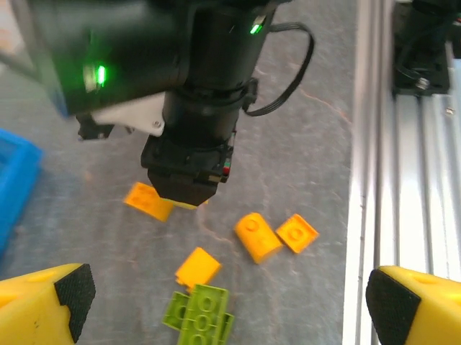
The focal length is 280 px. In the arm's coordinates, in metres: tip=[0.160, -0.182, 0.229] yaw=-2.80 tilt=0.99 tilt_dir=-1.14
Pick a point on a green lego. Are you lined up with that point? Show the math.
Green lego: pixel (199, 314)
Spot straight below the gripper: (264, 318)
Error right in the picture ≈ -0.058 m
Error up in the picture ≈ 0.002 m
Picture right, in the arm's axes = (cos(yaw), sin(yaw)) = (cos(-2.80), sin(-2.80)) = (-0.942, -0.335)
Picture up, in the arm's axes = (-sin(yaw), cos(yaw)) = (0.335, -0.942)
Move = error right × picture right + error up × picture up = -0.058 × (-0.942, -0.335) + 0.002 × (0.335, -0.942) = (0.055, 0.018) m
Goal = tip + move = (0.160, -0.182) + (0.055, 0.018) = (0.215, -0.164) m
Length of the move = √(0.055² + 0.018²) = 0.058 m
Lined up (within 0.02 m)? 0.058 ≥ 0.02, so no
